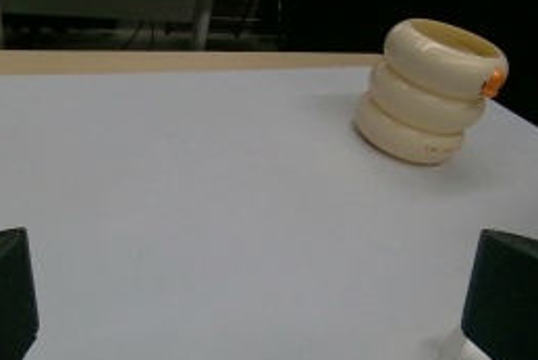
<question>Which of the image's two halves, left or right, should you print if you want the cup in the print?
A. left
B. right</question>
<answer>B. right</answer>
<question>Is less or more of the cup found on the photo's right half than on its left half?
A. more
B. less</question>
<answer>A. more</answer>
